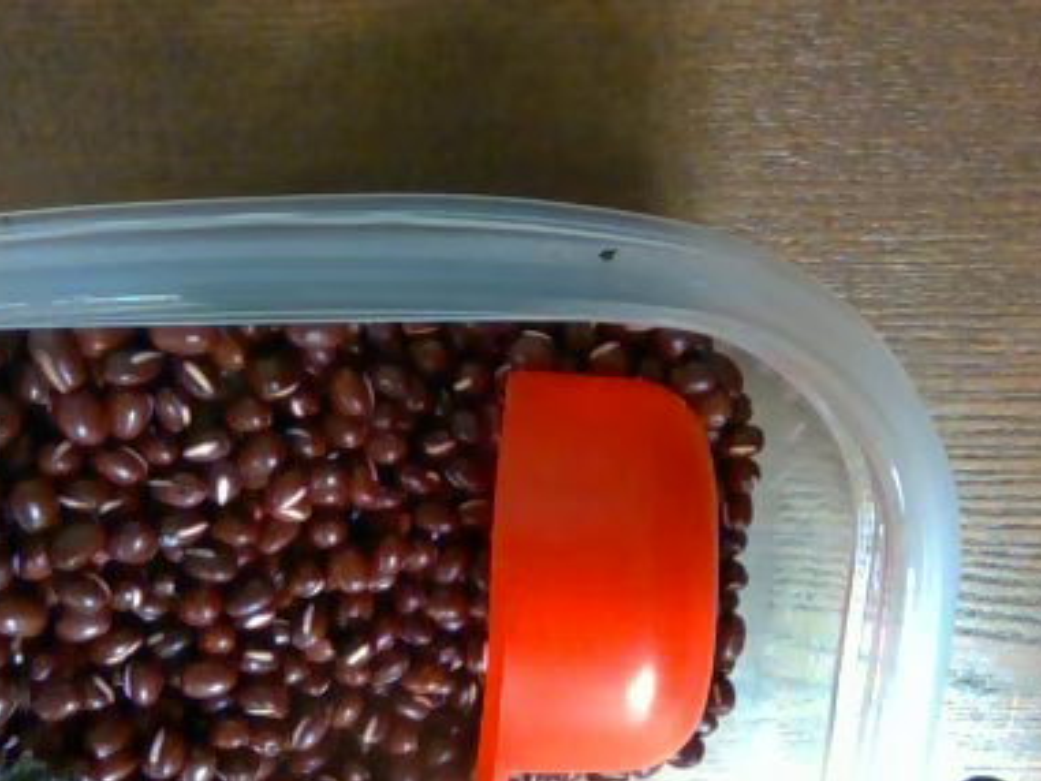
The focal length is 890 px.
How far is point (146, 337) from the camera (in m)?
0.11
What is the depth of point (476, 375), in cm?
12.8
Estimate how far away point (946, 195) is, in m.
0.16
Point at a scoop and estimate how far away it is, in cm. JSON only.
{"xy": [602, 528], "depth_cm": 11.0}
